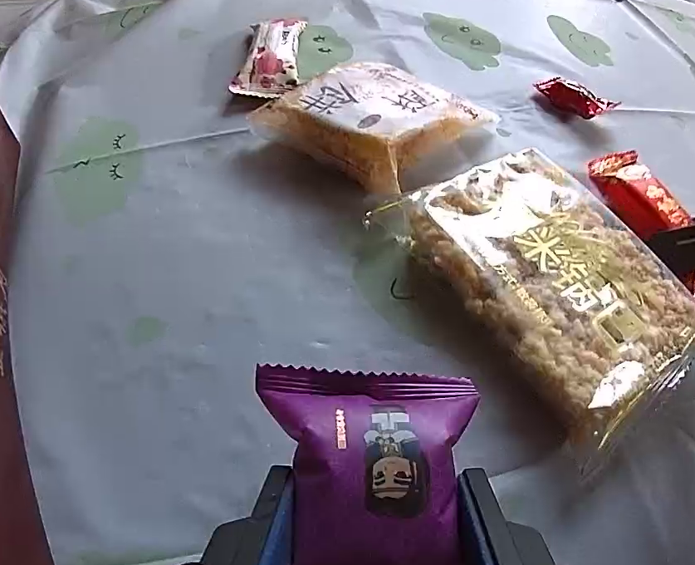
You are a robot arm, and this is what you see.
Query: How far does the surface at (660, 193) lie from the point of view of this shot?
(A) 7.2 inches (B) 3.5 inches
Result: A
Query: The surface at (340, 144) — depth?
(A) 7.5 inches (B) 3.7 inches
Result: A
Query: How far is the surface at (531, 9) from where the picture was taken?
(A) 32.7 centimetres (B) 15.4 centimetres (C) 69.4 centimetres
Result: A
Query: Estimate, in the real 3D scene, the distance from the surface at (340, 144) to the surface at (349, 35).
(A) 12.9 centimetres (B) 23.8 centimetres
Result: A
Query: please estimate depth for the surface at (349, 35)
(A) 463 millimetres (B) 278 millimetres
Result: B
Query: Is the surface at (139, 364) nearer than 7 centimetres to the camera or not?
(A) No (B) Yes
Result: A
